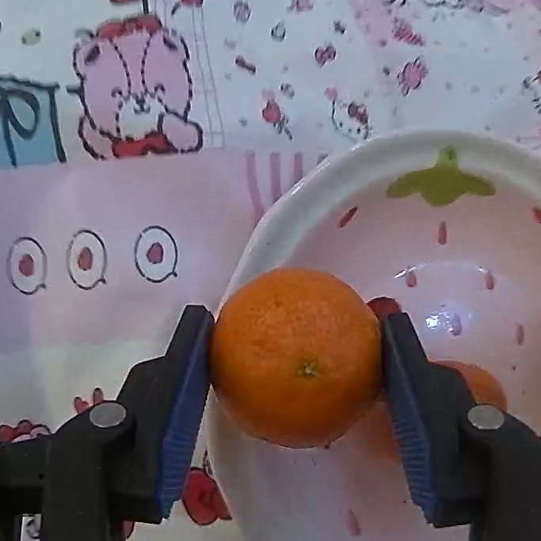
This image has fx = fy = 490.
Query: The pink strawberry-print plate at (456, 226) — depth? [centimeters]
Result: I'd estimate 19.9cm.
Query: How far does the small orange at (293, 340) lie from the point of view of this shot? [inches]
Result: About 3.9in from the camera.
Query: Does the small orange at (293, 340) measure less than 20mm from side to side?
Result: no
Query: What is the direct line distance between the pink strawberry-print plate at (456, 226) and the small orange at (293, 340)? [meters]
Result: roughly 0.123m
